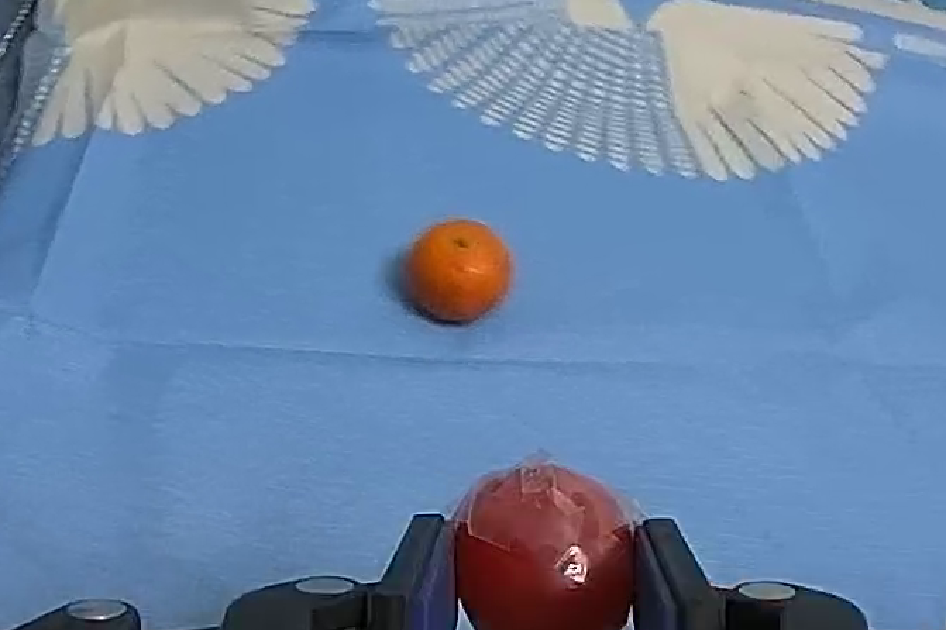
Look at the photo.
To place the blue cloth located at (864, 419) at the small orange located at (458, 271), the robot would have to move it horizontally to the left in the image.
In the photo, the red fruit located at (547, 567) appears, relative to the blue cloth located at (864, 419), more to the left.
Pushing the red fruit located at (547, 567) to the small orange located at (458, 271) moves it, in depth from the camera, farther
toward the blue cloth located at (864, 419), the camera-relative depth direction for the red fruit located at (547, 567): farther
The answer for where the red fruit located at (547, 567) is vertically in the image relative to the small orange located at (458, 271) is down.
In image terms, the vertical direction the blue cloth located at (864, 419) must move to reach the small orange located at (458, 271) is up.
